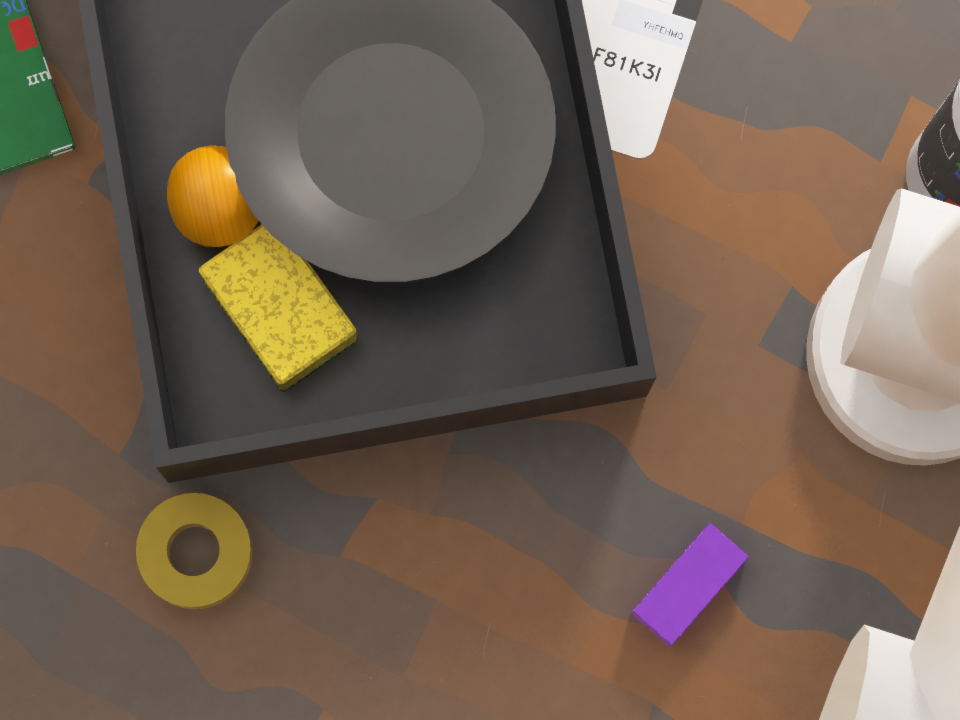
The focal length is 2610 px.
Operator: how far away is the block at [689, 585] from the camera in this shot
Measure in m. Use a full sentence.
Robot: The camera is separated from the block at [689, 585] by 1.58 metres.
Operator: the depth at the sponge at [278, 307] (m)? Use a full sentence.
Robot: The sponge at [278, 307] appears at a camera distance of 1.59 metres.
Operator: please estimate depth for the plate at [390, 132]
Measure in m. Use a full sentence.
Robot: The distance from the camera to the plate at [390, 132] is 1.60 metres.
